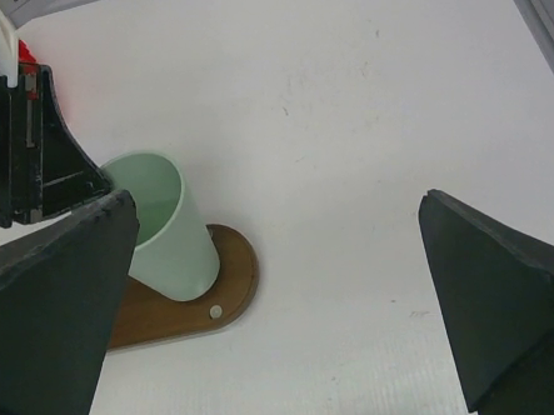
> How far left/right must the TCP travel to sit in line with the cup, in inches? Tell me briefly.
For the cup: 3.1 inches to the left.
> What's the camera's distance to the cup, in inches? Answer in a sentence.
The cup sits about 14.5 inches away.
